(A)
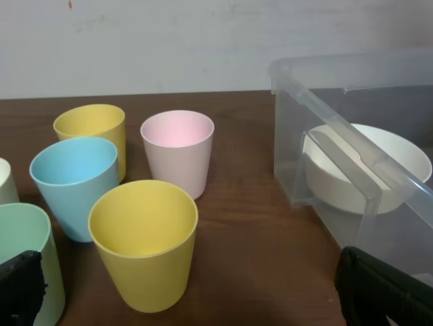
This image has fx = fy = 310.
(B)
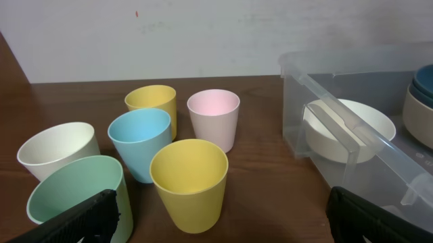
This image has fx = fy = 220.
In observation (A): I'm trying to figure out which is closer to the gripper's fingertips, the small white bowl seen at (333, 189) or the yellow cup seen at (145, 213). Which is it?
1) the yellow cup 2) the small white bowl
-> 1
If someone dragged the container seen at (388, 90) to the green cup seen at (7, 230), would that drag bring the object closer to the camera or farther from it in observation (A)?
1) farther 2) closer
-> 2
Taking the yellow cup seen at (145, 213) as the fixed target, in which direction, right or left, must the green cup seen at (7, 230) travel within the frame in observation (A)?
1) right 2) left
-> 1
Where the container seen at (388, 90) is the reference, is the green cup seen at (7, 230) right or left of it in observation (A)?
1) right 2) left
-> 2
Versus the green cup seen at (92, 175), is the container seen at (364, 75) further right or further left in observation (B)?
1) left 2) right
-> 2
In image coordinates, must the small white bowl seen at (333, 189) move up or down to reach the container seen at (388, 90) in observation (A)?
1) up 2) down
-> 1
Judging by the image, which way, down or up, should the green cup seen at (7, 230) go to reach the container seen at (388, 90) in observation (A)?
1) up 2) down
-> 1
